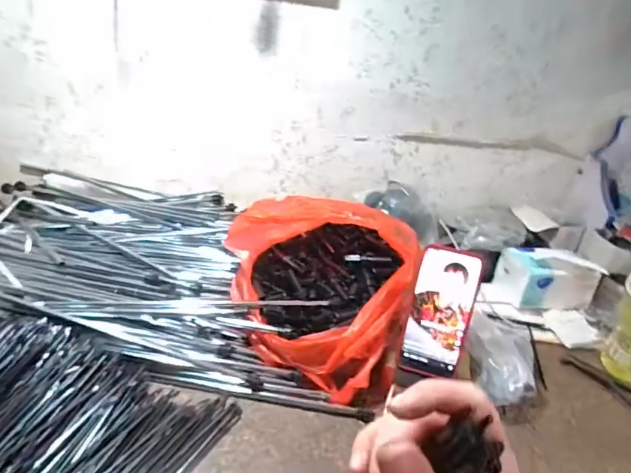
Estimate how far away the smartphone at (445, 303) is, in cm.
55.3
